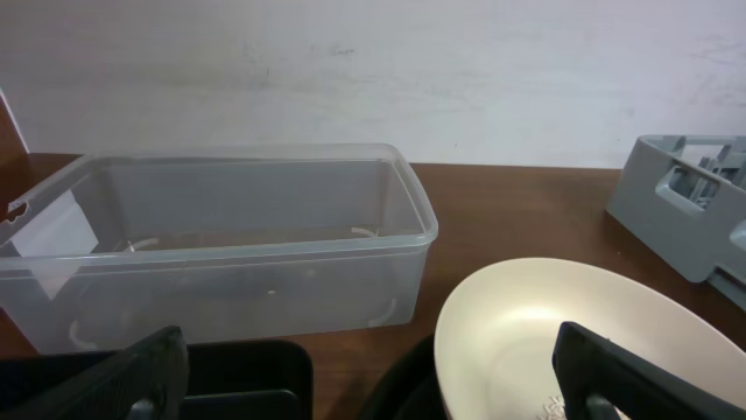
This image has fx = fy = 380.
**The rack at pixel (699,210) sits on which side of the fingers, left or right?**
It's right for the rack at pixel (699,210).

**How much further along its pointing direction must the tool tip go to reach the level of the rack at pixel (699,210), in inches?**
About 10.6 inches, forward only.

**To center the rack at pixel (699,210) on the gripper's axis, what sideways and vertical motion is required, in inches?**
The gripper should go 12.9 inches right and 3.7 inches down.

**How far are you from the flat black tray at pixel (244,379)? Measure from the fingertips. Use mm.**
About 203 millimetres.

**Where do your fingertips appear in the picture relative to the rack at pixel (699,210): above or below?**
In the picture, the fingertips are below the rack at pixel (699,210).

